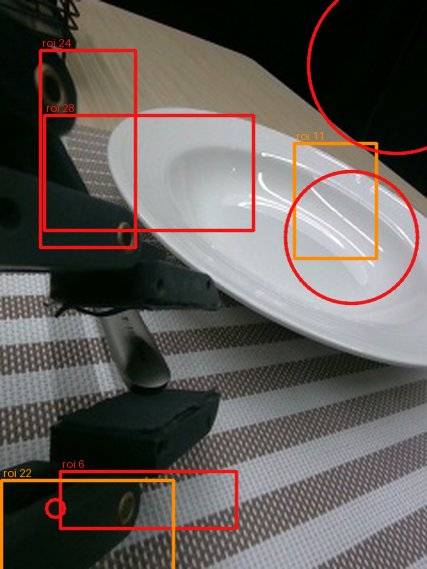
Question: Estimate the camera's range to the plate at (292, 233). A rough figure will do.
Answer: 25 cm

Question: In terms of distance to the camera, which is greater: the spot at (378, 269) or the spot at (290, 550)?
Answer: the spot at (378, 269)

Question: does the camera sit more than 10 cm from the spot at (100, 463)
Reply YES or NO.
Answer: NO

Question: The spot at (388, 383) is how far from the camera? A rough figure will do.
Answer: 18 cm

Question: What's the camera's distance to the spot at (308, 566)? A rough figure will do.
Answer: 11 cm

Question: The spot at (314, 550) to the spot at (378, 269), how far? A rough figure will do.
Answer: 17 cm

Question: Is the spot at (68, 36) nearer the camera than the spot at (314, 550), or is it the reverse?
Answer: the spot at (314, 550)

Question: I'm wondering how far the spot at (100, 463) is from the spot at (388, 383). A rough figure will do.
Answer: 15 cm

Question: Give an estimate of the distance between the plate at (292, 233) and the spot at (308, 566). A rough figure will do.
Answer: 18 cm

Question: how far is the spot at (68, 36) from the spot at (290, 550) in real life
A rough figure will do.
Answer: 35 cm

